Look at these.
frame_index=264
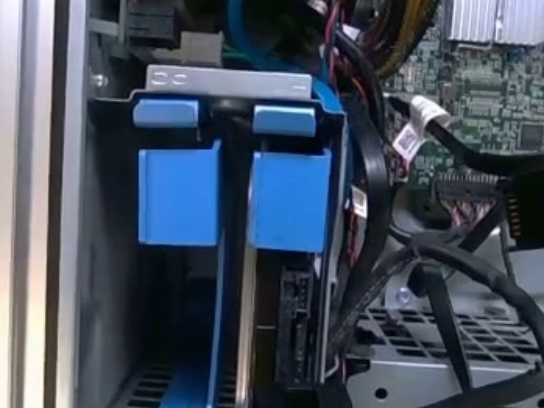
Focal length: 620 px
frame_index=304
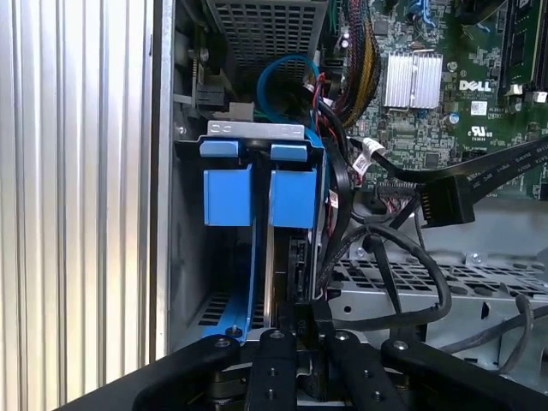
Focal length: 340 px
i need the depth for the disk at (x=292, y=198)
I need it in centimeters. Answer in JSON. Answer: {"answer_cm": 15.6}
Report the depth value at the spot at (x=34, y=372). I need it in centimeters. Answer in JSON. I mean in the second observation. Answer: {"answer_cm": 33.0}
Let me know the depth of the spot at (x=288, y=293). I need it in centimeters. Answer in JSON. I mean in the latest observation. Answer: {"answer_cm": 16.6}
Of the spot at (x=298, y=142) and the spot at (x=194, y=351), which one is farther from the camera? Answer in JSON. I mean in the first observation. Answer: {"answer": "spot at (x=194, y=351)"}
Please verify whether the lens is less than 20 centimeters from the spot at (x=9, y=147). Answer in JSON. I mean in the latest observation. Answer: {"answer": false}
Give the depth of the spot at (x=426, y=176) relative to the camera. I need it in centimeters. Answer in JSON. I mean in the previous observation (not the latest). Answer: {"answer_cm": 30.3}
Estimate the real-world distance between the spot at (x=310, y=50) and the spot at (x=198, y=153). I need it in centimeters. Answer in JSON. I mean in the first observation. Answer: {"answer_cm": 8.7}
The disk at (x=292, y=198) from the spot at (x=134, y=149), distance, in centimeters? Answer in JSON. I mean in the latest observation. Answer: {"answer_cm": 21.5}
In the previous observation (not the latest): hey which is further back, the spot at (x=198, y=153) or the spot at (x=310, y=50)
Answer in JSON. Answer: {"answer": "spot at (x=310, y=50)"}
